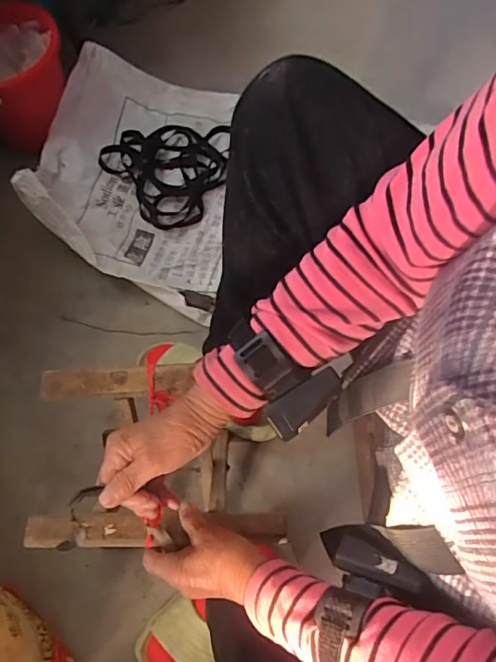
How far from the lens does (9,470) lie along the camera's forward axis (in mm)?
768

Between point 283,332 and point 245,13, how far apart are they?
1.171 m

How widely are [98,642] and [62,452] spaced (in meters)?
0.302

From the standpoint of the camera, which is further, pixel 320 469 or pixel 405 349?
pixel 320 469

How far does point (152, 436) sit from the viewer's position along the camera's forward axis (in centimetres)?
39.9

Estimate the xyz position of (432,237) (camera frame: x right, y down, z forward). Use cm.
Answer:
(11.6, -5.7, 33.2)

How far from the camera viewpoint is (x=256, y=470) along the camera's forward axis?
766mm

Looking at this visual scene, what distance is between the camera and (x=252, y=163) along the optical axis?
49.8 cm

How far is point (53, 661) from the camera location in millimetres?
587

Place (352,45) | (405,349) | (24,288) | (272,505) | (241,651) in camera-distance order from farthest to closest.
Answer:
(352,45), (24,288), (272,505), (241,651), (405,349)

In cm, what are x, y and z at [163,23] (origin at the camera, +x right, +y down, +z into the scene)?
(-20.8, -72.8, 126.1)

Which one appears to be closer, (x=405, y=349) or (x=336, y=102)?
(x=405, y=349)

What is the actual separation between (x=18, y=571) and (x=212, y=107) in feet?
3.120

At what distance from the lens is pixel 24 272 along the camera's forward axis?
0.921m

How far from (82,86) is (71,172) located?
0.180 metres

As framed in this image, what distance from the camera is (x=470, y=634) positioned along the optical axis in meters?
0.305

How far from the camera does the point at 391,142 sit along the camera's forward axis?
46.8 cm

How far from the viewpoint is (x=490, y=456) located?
190mm

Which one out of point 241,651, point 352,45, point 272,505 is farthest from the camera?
point 352,45

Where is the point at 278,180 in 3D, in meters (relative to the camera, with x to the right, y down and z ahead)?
(0.027, -0.140, 0.492)

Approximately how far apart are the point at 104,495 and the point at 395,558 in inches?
9.63

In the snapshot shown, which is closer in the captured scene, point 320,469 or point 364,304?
point 364,304

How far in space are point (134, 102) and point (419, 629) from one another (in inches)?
41.94
